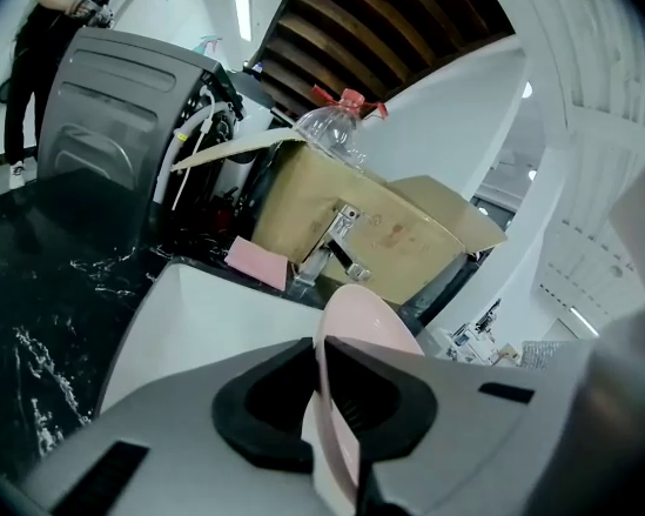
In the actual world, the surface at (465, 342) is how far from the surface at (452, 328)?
Roughly 253mm

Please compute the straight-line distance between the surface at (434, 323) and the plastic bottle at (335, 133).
Roughly 1582mm

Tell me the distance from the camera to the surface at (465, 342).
Roughly 966mm

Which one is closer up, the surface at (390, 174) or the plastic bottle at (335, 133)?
The plastic bottle at (335, 133)

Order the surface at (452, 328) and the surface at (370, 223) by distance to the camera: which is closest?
The surface at (370, 223)

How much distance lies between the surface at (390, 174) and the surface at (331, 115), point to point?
Roughly 942mm

